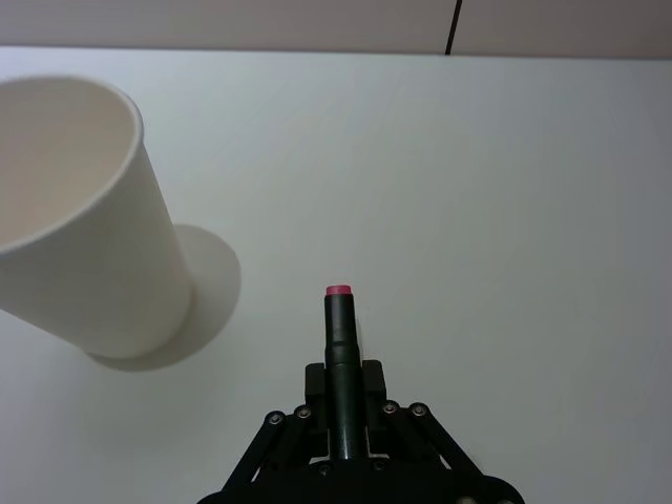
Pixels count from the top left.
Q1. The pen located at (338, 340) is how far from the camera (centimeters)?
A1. 16.4 centimeters

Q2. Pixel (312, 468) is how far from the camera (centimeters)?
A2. 11.4 centimeters

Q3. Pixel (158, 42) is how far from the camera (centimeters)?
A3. 37.4 centimeters

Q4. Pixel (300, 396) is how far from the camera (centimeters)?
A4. 20.9 centimeters

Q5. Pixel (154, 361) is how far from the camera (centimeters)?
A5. 21.8 centimeters

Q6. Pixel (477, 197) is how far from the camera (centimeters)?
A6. 27.1 centimeters

